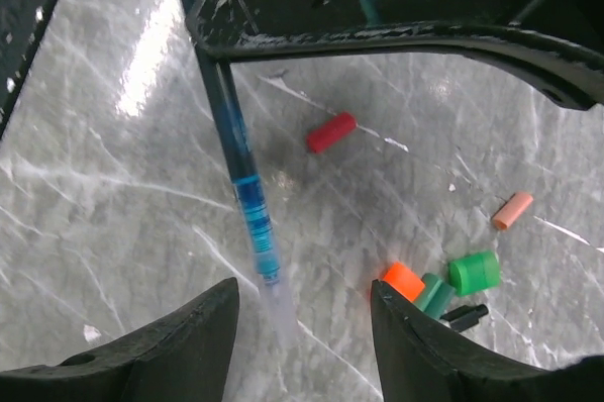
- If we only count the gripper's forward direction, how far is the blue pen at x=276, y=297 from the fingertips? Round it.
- I'd say 5cm.
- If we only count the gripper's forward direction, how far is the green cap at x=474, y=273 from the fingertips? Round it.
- I'd say 8cm.
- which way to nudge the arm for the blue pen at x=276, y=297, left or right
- My answer: left.
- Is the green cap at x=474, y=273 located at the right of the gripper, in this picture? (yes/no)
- yes
